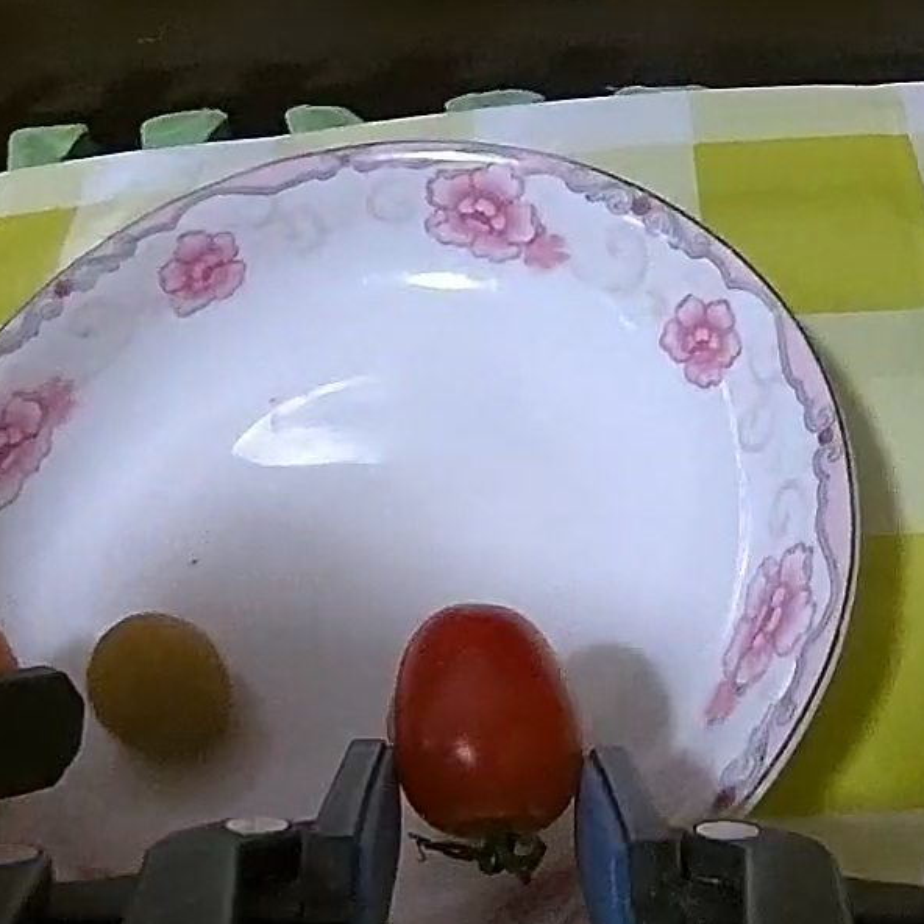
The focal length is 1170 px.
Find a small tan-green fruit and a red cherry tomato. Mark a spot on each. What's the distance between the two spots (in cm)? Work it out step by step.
Small tan-green fruit: pixel (155, 685), depth: about 19.7 cm
Red cherry tomato: pixel (479, 740), depth: about 13.6 cm
Offset across the image: about 5.7 cm
Depth offset = 19.7 - 13.6 = 6.1 cm
Total distance = sqrt(offset across the image^2 + depth offset^2) = sqrt(5.7^2 + 6.1^2) = 8.3 cm
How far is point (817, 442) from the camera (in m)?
0.194
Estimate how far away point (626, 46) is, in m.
0.289
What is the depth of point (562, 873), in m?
0.173
